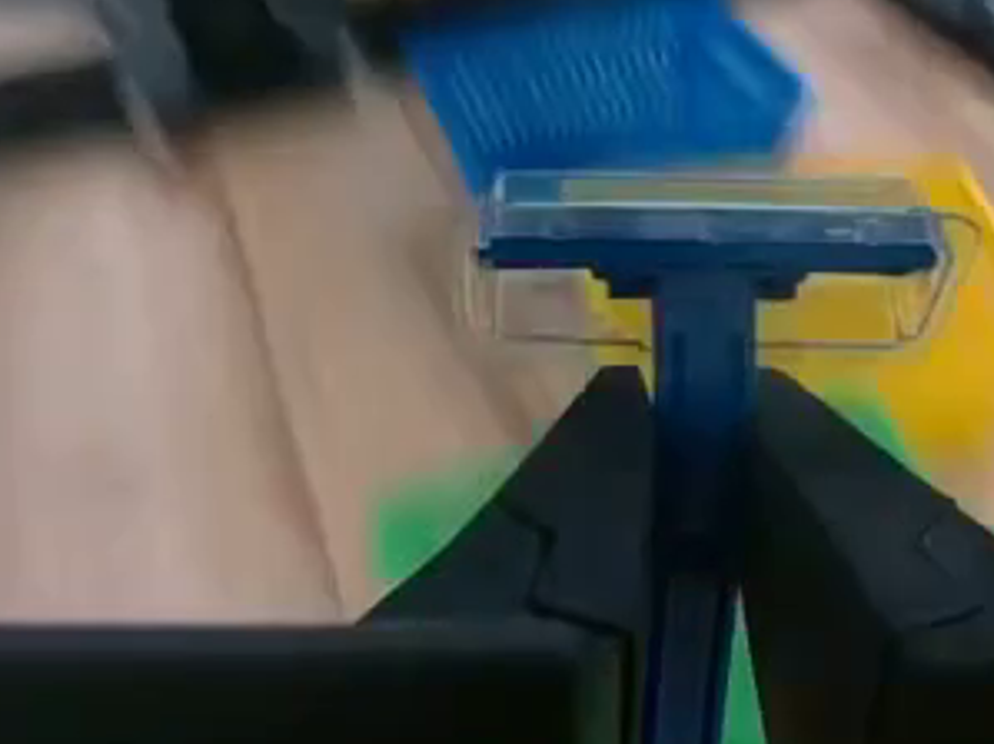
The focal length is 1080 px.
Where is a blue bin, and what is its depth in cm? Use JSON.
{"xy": [586, 71], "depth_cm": 51.8}
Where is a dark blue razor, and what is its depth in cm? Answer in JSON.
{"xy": [709, 264], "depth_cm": 9.7}
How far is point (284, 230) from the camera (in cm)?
48.1
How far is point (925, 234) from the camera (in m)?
0.099
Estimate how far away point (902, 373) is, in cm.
34.9
